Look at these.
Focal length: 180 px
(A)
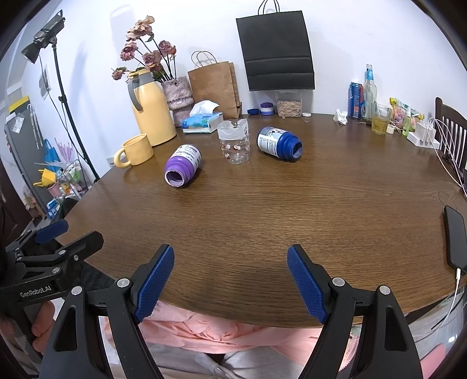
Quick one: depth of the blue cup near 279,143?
That's 349 millimeters.
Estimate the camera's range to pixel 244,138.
Around 360 millimeters.
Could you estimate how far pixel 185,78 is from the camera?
Its depth is about 659 millimeters.
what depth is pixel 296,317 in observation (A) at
147 millimeters.
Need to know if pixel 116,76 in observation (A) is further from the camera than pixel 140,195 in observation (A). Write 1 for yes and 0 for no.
1
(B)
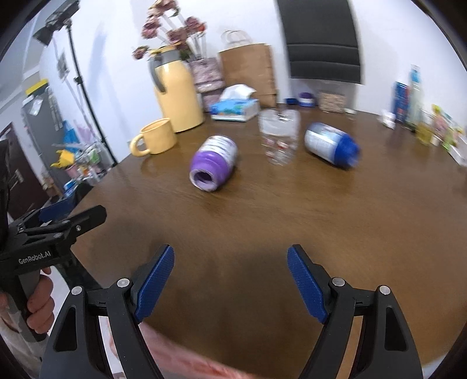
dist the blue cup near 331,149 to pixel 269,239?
Just about 183 millimeters.
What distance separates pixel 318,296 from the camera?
It's about 65 millimeters away.
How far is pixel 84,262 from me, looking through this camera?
That's 223 millimeters.
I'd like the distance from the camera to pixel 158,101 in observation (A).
Depth: 551 millimeters.
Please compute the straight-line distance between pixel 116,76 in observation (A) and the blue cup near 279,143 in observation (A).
~840 millimeters
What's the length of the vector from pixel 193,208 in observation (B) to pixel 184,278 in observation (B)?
Looks like 117 millimeters.
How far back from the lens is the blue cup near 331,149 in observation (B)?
Depth: 257 millimeters.
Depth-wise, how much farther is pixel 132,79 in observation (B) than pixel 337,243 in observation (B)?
Approximately 636 millimeters.
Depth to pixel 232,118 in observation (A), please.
Depth: 732 millimeters.
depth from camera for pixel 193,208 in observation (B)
Close to 275 millimeters.
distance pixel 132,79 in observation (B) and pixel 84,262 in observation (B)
I get 1099 millimeters.
